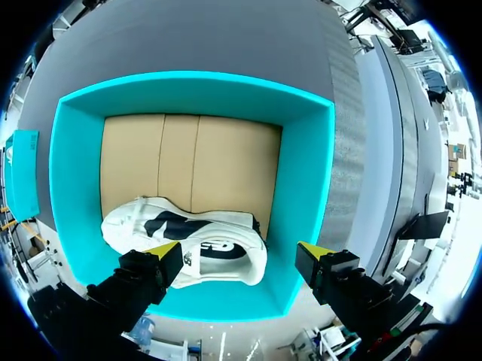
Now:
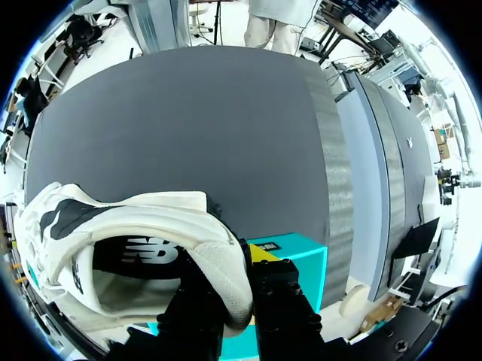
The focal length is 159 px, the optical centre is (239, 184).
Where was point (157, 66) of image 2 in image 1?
out of view
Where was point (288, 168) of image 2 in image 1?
[284, 54]
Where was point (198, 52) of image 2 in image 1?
out of view
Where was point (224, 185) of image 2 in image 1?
[201, 52]
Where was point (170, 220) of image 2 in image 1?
moved
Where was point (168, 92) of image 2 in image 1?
out of view
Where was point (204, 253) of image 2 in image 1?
moved
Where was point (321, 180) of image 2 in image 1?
[325, 81]
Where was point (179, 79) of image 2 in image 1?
out of view
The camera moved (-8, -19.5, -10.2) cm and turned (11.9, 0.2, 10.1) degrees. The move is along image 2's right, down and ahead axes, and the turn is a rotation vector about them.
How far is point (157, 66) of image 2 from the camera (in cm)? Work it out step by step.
Same point in image 1: out of view, so can't triangulate
Depth by eye ~ 38.0 cm
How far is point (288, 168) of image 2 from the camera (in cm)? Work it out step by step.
Same point in image 1: (284, 54)
Lens distortion: too large to triangulate
Depth by eye ~ 40.5 cm
